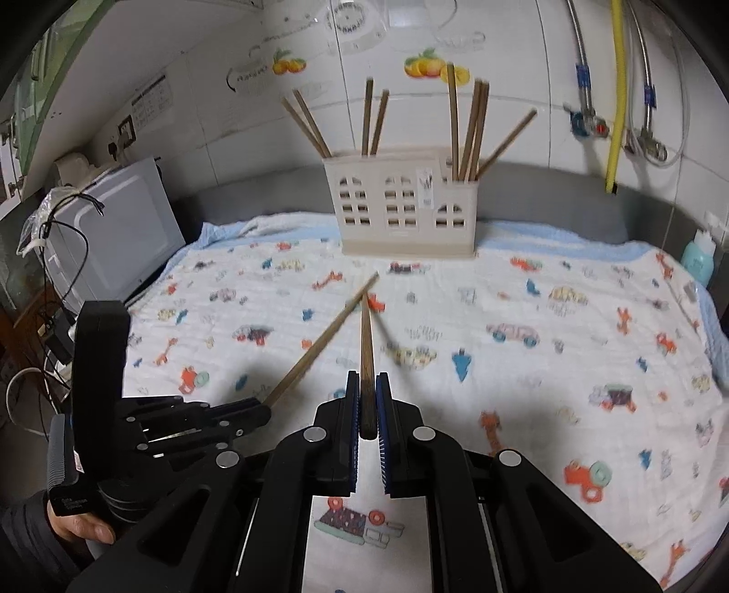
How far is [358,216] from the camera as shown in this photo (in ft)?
1.193

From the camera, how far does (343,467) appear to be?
2.70 inches

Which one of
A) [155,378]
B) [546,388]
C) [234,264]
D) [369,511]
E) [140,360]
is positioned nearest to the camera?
[369,511]

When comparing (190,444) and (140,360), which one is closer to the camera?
(190,444)

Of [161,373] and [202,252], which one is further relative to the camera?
[202,252]

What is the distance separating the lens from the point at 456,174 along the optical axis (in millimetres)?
290

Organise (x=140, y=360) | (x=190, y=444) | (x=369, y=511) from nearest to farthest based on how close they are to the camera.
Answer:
1. (x=190, y=444)
2. (x=369, y=511)
3. (x=140, y=360)

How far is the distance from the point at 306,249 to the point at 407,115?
278 millimetres

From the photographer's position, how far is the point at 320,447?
74 mm

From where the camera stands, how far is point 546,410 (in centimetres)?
18.3

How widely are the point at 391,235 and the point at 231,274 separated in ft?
0.862

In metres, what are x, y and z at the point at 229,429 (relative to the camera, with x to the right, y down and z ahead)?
(-0.091, 0.080, 0.162)

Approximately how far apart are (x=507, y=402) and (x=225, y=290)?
1.275ft

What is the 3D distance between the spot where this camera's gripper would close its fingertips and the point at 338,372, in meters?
0.124

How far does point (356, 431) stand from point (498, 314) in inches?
9.33

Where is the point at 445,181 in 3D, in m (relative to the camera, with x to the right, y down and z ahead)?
(0.096, -0.152, 0.297)

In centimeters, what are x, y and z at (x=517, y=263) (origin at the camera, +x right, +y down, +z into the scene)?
(21.1, -6.4, 33.9)

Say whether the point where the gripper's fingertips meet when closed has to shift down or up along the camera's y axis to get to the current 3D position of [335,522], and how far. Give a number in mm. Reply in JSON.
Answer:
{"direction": "down", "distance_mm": 106}

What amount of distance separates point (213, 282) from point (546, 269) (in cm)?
50.4

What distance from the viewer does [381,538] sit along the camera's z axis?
0.137m

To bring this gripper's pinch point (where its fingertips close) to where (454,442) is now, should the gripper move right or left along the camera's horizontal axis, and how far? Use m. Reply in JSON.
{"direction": "right", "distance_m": 0.026}

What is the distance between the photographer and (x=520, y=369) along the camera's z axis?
21.8cm

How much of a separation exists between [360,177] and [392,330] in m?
0.193

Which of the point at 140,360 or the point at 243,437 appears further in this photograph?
the point at 140,360

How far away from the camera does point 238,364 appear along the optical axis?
27.1 centimetres

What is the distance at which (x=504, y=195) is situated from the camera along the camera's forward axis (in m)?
0.389

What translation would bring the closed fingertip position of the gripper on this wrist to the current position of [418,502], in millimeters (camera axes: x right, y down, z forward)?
(35, 92, 24)
